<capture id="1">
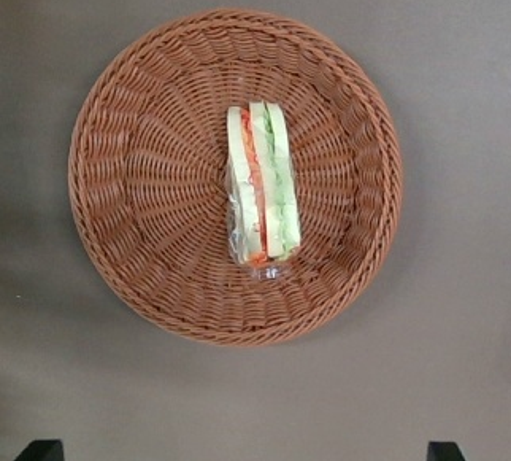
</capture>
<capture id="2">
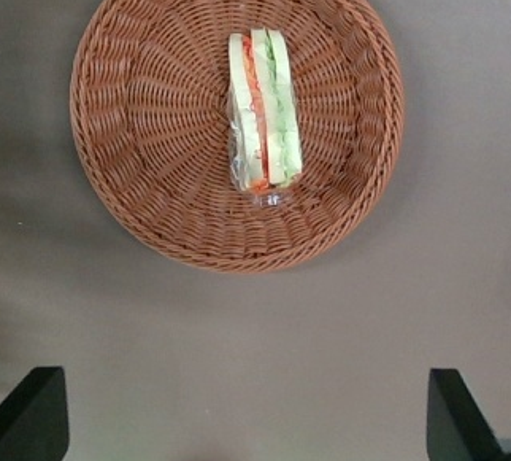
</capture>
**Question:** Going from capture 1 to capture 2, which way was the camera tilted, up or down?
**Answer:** Down

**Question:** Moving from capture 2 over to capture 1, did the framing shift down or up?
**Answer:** Up

